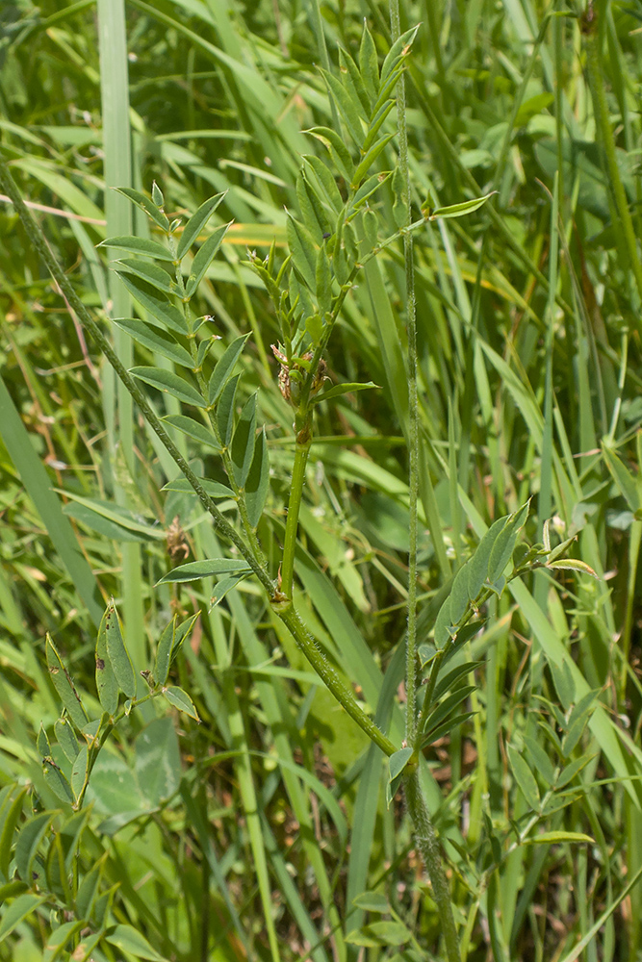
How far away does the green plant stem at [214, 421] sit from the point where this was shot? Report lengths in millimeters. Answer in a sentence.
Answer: The green plant stem at [214, 421] is at a depth of 249 millimeters.
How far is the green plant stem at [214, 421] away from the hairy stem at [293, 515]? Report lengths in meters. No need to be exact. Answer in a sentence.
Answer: The real-world distance between the green plant stem at [214, 421] and the hairy stem at [293, 515] is approximately 0.03 meters.
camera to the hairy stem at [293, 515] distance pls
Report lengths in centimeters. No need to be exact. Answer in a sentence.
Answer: Along the camera's viewing axis, the hairy stem at [293, 515] is 24 centimeters out.
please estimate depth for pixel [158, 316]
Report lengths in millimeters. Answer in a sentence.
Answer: Pixel [158, 316] appears at a camera distance of 250 millimeters.
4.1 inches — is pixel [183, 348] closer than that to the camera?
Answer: No
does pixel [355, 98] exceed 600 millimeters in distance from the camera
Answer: No
